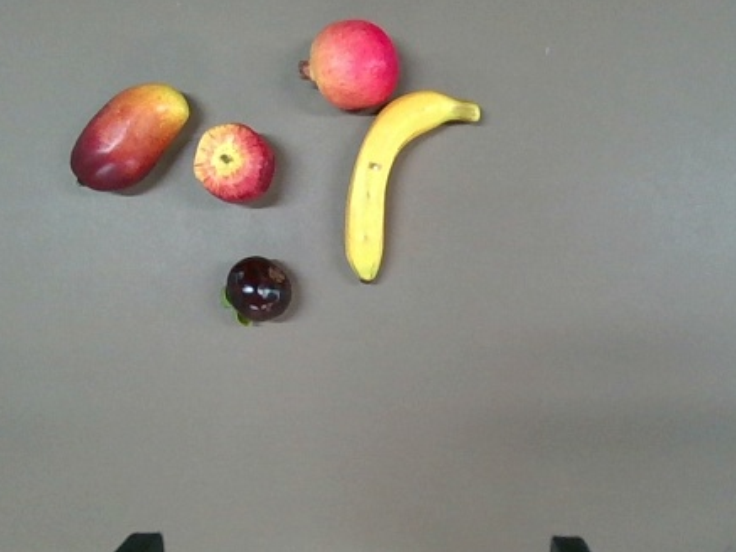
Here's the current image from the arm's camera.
Depth estimate for point (657, 56), please. [cm]
61.7 centimeters.
If I'm looking through this camera, how far away is point (59, 495) in cm?
66.8 centimeters.
Distance between point (59, 495) and point (605, 273) please
[cm]
59.5 centimeters.
the depth at point (605, 273) in cm?
62.5 centimeters.
